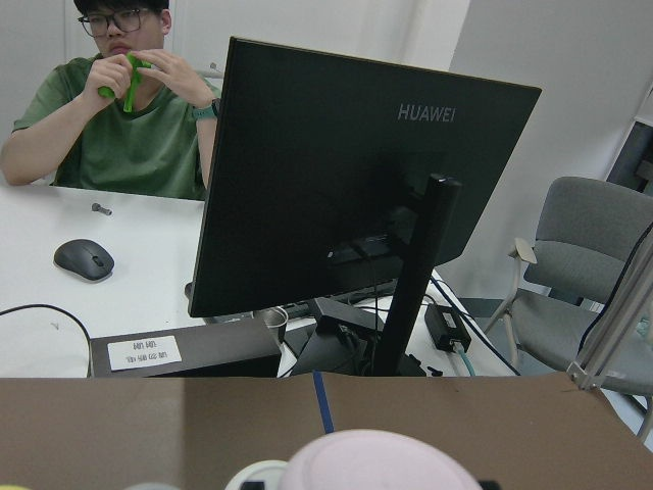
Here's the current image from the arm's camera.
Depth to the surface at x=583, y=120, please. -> 192.1 centimeters
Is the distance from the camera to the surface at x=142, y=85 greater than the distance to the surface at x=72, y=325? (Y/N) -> Y
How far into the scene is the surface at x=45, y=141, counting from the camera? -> 95.7 centimeters
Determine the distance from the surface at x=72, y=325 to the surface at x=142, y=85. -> 59.1 centimeters
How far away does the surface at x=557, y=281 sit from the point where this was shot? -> 176.9 centimeters
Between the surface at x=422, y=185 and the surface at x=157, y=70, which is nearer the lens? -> the surface at x=422, y=185
